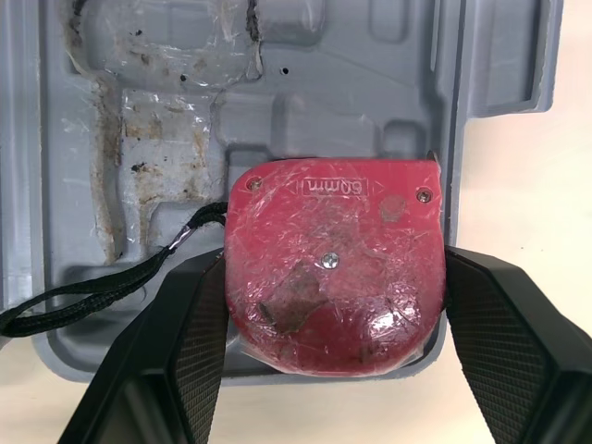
<question>Find the distance between the red tape measure at <333, 268> and the camera. I need it in cm. A rough figure will do.</question>
<answer>9</answer>
<question>I'd like the distance from the camera to the moulded label at <333, 187>. I need it in cm. A rough figure will do.</question>
<answer>9</answer>
<question>Where along the depth axis is the point at <464, 25>, counting from the camera (cm)? A rough figure will do.</question>
<answer>12</answer>
<question>I'm trying to tell which is farther from the camera, the point at <340, 191> or the point at <298, 105>.</question>
<answer>point at <298, 105></answer>
